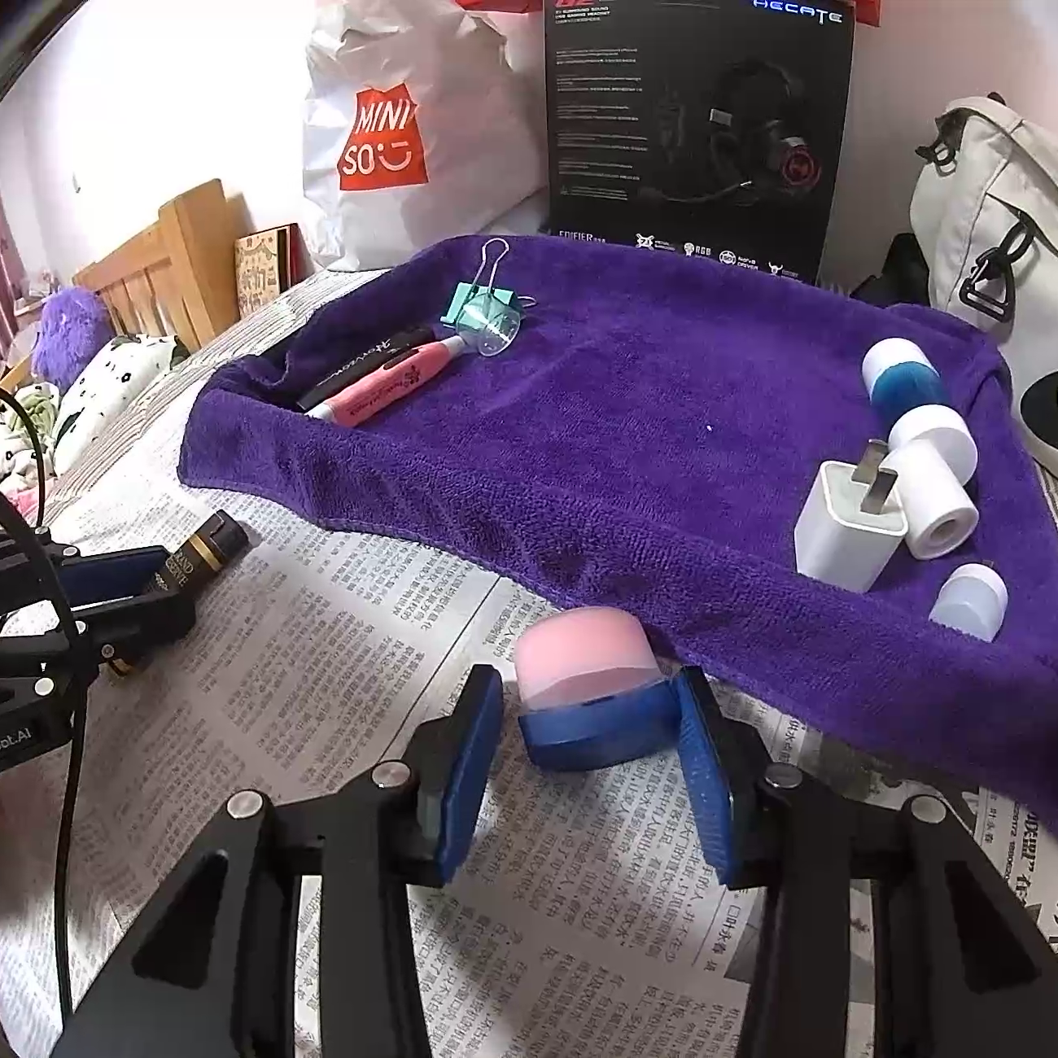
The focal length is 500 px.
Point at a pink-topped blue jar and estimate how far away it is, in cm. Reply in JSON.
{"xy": [585, 692], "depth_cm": 10.9}
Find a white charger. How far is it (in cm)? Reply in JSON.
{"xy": [850, 522], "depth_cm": 12.1}
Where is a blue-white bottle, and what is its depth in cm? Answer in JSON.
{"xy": [902, 383], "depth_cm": 16.6}
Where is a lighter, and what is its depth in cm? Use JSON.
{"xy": [207, 546], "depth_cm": 14.9}
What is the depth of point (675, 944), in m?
0.09
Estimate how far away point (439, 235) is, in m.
0.32
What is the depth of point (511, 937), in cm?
8.6
